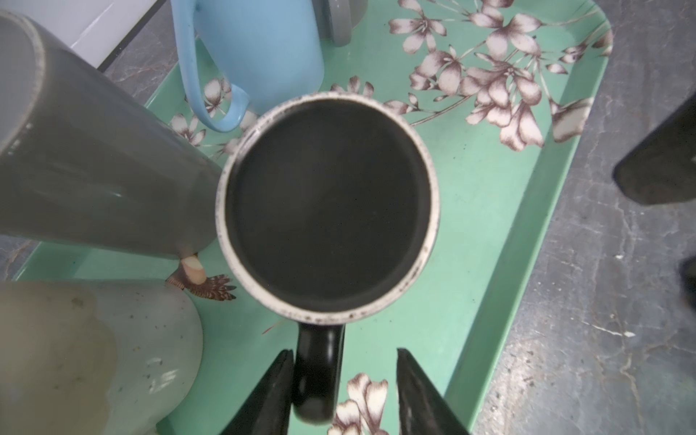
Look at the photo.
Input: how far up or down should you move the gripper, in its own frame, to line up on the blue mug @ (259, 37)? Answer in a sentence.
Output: The gripper's vertical error to the blue mug @ (259, 37), expressed in its own frame, is 11.5 cm up.
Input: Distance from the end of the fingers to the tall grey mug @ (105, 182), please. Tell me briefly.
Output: 12.2 cm.
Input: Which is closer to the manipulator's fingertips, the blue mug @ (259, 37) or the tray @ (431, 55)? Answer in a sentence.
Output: The blue mug sits closer.
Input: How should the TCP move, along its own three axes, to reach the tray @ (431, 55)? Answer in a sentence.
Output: In the end effector's own frame, reaching the tray @ (431, 55) takes a move of 7.8 cm to the right, 11.4 cm up and 18.6 cm forward.
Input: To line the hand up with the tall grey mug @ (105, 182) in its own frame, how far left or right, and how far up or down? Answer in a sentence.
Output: Shift 10.1 cm to the left and 5.5 cm up.
